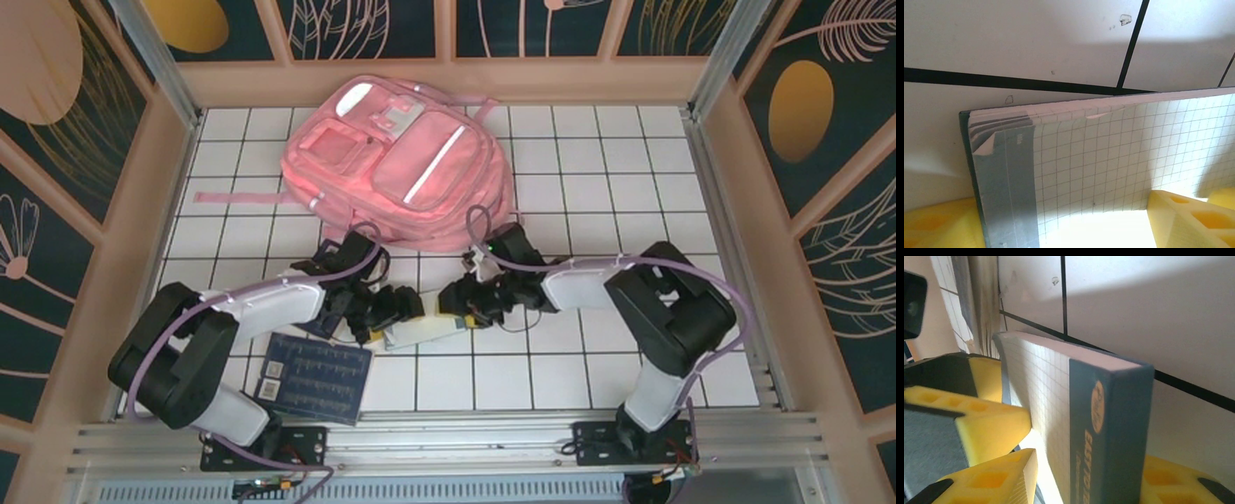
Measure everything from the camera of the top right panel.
Operator: depth from camera for the notepad at (x=1111, y=160)
Measure in inches. Round it. Just the number.
Robot: 3
Operator: Find the real distance, not the image one, between pixel (x=1196, y=37) and the notepad at (x=1111, y=160). Measure in inches. Round it. Just the number.
Robot: 3
Operator: Please determine whether pixel (x=1196, y=37) is closer to the camera than pixel (x=1114, y=139).
Robot: nope
Operator: Looking at this photo, what's the depth of pixel (x=1103, y=223) (inches)? Round it. Just the number.
Robot: 3
Operator: Pixel (x=948, y=178): more than 1.3 in from the lens or not?
Robot: yep
